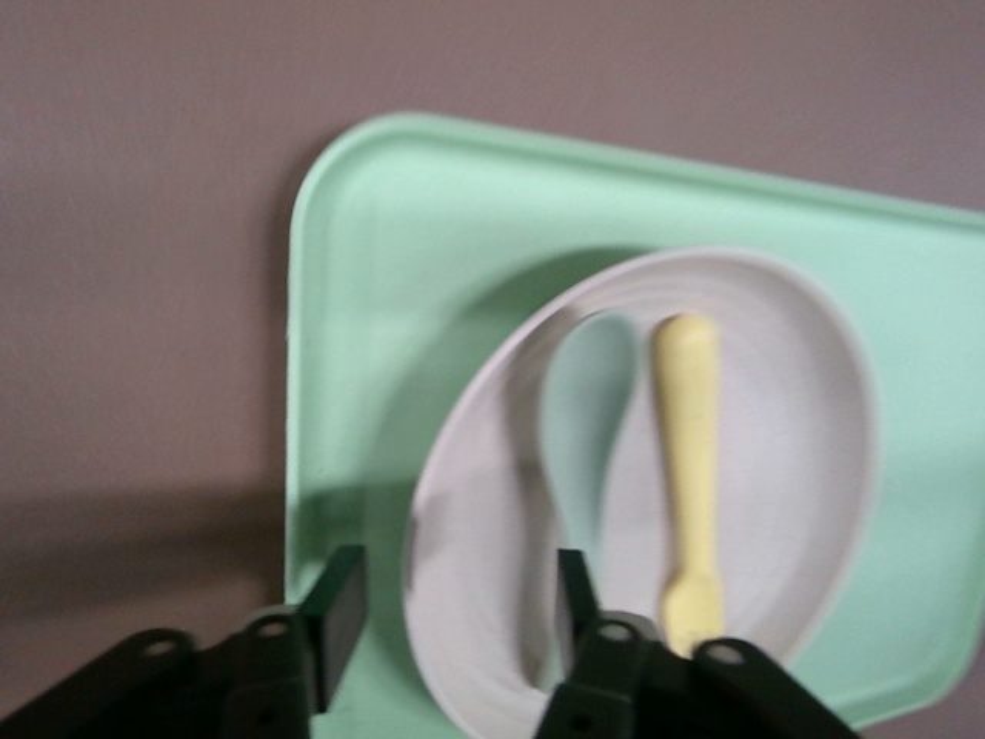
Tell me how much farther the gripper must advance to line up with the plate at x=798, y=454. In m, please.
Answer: 0.09 m.
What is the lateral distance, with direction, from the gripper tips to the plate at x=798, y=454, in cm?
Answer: Right: 14 cm.
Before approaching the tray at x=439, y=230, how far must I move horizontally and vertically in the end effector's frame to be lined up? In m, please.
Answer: Left: 0.01 m, up: 0.10 m.
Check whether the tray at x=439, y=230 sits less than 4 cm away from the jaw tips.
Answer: Nope.
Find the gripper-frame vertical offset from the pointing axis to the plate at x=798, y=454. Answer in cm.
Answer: Up: 2 cm.
